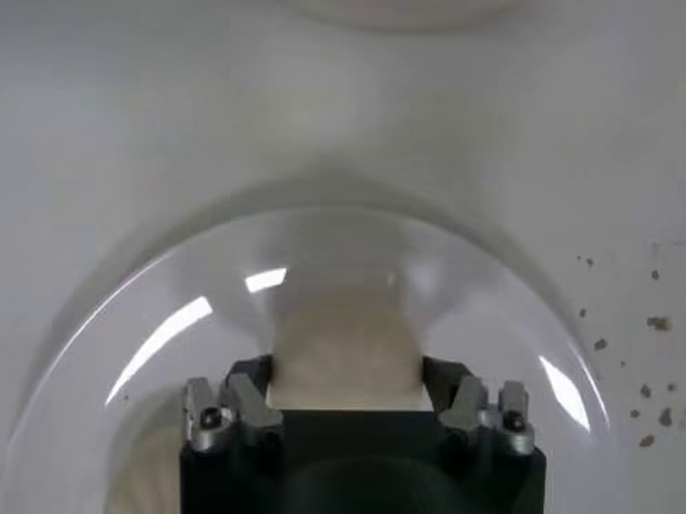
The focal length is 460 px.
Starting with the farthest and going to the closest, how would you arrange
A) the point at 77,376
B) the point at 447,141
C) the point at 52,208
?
1. the point at 447,141
2. the point at 52,208
3. the point at 77,376

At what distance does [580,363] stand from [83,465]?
0.855 feet

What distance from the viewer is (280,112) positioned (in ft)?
0.85

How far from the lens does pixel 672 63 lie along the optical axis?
0.970ft

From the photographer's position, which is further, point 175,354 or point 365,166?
point 365,166

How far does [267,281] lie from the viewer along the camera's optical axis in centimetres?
23.6

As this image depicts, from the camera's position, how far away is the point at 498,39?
28.0cm

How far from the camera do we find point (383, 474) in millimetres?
131

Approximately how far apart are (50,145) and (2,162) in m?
0.03

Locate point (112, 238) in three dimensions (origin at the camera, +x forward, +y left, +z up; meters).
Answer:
(0.242, 0.125, 0.010)

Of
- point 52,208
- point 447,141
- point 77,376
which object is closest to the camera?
point 77,376

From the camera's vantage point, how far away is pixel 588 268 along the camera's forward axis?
11.01 inches

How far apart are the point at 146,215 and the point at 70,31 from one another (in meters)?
0.11

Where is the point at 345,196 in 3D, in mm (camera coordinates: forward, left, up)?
(261, -1, 35)

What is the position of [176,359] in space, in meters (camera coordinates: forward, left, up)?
(0.231, 0.086, -0.053)

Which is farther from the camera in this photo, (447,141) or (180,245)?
(447,141)

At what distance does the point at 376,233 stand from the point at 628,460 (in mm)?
205

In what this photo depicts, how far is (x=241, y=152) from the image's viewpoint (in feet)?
0.83

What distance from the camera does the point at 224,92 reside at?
25.5cm

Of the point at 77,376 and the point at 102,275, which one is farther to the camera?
the point at 102,275

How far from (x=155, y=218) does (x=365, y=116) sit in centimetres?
13.1

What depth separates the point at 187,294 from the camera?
227mm

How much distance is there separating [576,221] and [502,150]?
0.205 feet
